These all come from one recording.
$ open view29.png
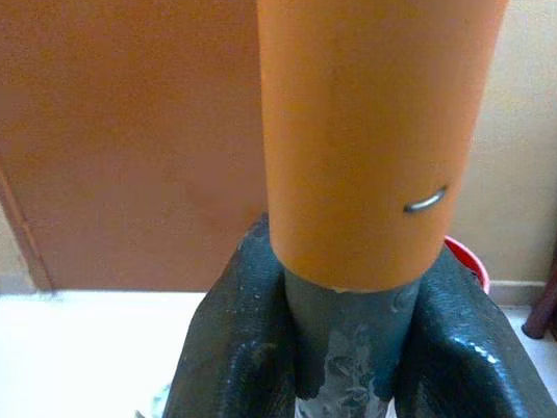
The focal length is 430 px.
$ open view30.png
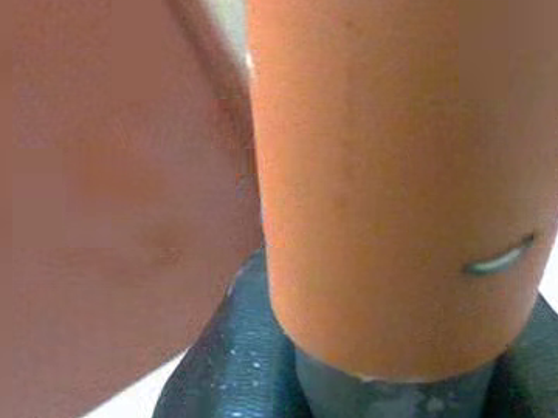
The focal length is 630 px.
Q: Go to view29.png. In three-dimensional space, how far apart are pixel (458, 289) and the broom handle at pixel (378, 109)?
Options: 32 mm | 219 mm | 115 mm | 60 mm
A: 32 mm
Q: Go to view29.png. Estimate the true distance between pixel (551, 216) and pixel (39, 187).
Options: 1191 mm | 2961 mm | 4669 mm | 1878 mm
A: 1191 mm
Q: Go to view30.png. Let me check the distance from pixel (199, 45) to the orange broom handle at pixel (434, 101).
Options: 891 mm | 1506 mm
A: 891 mm
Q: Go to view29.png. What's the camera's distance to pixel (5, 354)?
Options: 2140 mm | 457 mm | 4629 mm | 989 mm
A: 989 mm
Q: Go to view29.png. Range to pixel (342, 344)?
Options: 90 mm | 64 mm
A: 64 mm
